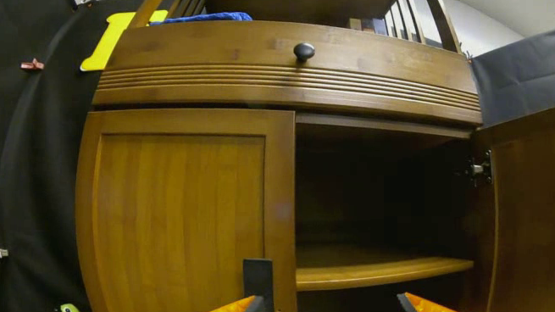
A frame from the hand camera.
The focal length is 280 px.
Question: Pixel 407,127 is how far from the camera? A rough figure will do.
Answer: 33 centimeters

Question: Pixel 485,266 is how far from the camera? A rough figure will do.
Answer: 26 centimeters

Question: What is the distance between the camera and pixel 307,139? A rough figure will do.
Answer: 40 centimeters

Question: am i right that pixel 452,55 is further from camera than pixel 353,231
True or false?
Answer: False

